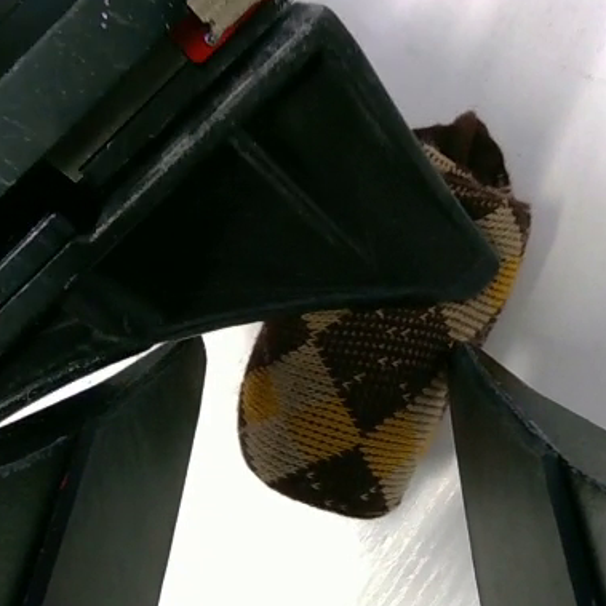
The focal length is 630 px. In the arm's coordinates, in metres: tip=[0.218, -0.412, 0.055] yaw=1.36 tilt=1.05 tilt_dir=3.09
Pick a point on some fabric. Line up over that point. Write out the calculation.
Fabric: at (344, 386)
Going straight down, the gripper lands at: (326, 351)
Offset right in the image: about 0.008 m
Offset up in the image: about -0.008 m
Image right, in the arm's axes = (cos(yaw), sin(yaw)) = (cos(1.36), sin(1.36)) = (0.209, 0.978)
Image up, in the arm's axes = (-sin(yaw), cos(yaw)) = (-0.978, 0.209)
Move = offset right * image right + offset up * image up = 0.008 * (0.209, 0.978) + (-0.008) * (-0.978, 0.209) = (0.009, 0.006) m
Goal = tip + move = (0.218, -0.412) + (0.009, 0.006) = (0.227, -0.406) m
Distance to move = sqrt(0.009^2 + 0.006^2) = 0.011 m
Lined up already (within 0.02 m)? 0.011 < 0.02, so yes
